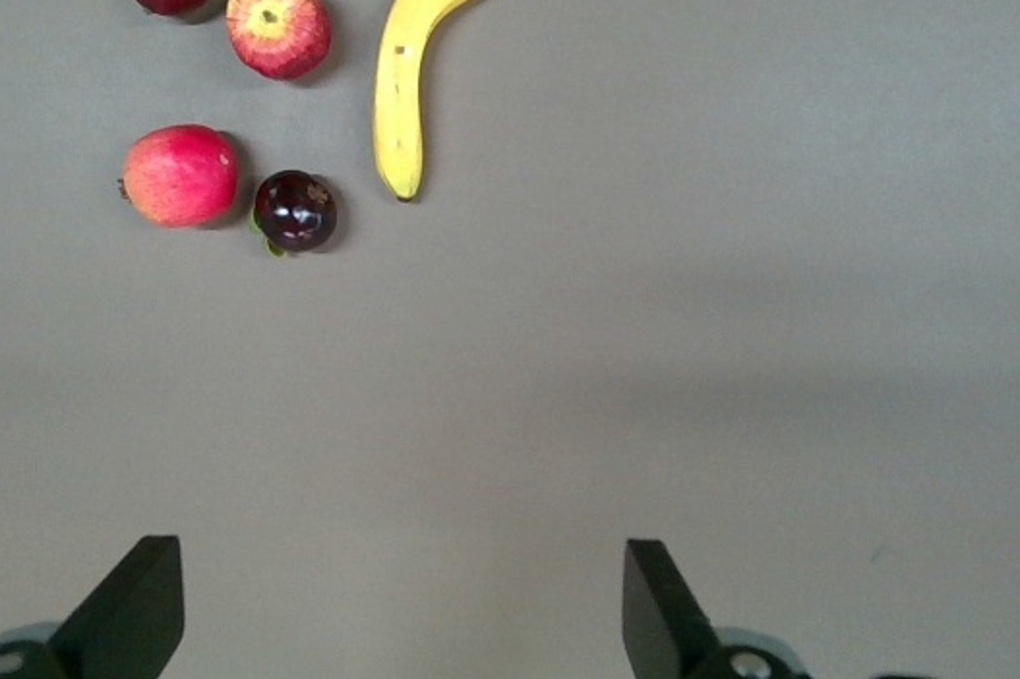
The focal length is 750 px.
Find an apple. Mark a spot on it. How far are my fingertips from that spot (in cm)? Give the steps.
Where the fingertips would meet: pixel (402, 578), depth ≈ 16.4 cm
Apple: pixel (279, 26), depth ≈ 50.6 cm
Forward = object depth − fingertip depth = 50.6 − 16.4 = 34.2 cm
Right of the fingertips ≈ -10.4 cm
Down from the fingertips ≈ -24.4 cm
Straight-line distance = √(forward² + right² + down²) = √(34.2² + (-10.4)² + (-24.4)²) = 43.3 cm
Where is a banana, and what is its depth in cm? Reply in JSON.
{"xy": [415, 55], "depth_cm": 52.9}
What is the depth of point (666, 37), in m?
0.551
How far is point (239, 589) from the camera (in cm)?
63.8
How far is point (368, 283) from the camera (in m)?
0.592
